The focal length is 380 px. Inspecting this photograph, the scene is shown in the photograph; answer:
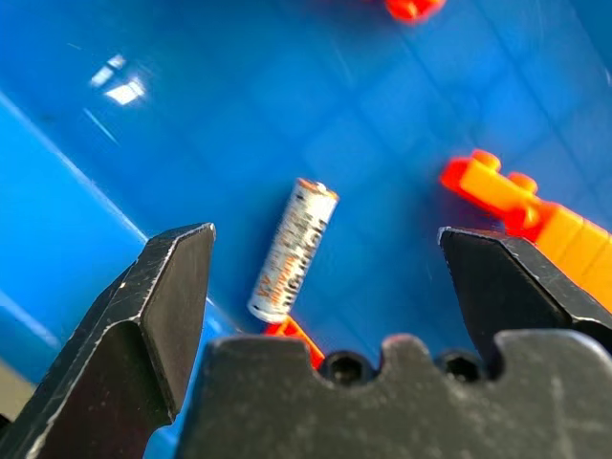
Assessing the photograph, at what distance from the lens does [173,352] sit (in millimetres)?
70

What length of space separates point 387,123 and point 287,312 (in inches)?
2.92

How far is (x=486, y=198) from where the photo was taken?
0.403 ft

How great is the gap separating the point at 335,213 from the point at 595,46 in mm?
105

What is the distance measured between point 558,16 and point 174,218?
14.5 cm

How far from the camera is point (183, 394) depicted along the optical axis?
0.073m

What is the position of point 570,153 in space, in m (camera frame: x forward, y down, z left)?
(0.133, -0.026, -0.095)

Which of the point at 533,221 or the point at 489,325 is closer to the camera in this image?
the point at 489,325

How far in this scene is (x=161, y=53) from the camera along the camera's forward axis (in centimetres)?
11.7

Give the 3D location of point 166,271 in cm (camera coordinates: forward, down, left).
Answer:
(7.1, 0.8, 2.5)

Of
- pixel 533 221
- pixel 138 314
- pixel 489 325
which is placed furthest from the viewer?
pixel 533 221

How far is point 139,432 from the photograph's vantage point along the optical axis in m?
0.064

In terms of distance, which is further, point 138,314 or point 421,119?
point 421,119

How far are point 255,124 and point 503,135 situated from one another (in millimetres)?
85

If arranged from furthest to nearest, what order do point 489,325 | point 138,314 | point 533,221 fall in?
point 533,221, point 489,325, point 138,314

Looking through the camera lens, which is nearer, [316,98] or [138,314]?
[138,314]

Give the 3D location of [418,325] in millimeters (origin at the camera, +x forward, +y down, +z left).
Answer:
(144, 37, -44)

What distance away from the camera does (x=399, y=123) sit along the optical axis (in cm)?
12.7

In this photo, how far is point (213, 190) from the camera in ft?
0.415

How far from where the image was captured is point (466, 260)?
0.092 meters

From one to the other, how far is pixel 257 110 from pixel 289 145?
1.5cm

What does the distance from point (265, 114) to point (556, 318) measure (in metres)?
0.097

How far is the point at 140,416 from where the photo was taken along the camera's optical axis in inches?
2.50
